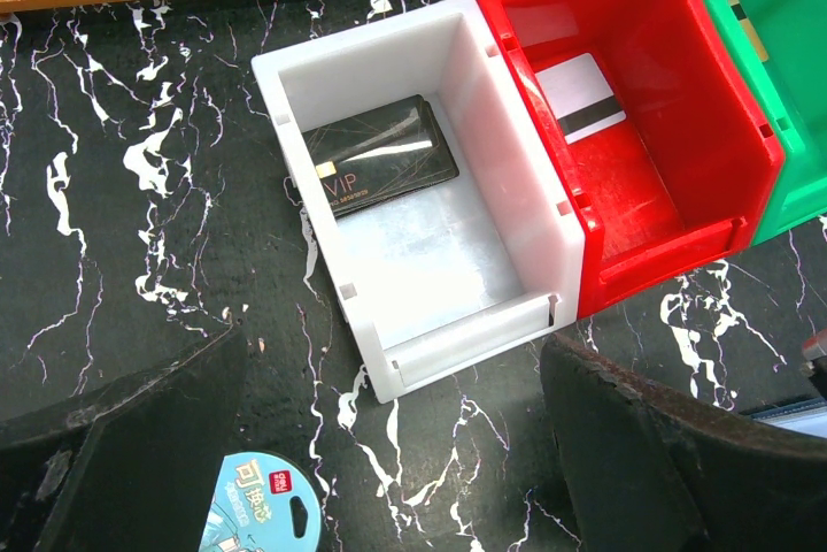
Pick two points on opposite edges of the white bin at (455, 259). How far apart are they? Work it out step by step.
True size ≈ 11.9 cm
Opposite edges: (315, 231), (541, 142)
Size in pixels = sqrt((541 - 315)^2 + (231 - 142)^2) = 243 px
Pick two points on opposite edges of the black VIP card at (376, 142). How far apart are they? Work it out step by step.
True size ≈ 5.7 cm
Opposite edges: (366, 111), (395, 195)
Size in pixels = sqrt((395 - 366)^2 + (195 - 111)^2) = 89 px
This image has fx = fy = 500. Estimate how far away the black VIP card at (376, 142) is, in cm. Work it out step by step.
Distance from the camera = focal length * true size / size in pixels = 500 * 5.7 / 89 = 32.0 cm
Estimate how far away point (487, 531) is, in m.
0.287
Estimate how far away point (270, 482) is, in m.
0.278
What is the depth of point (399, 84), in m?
0.297
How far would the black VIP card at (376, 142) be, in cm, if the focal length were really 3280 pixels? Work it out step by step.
Distance from the camera = focal length * true size / size in pixels = 3280 * 5.7 / 89 = 210.1 cm
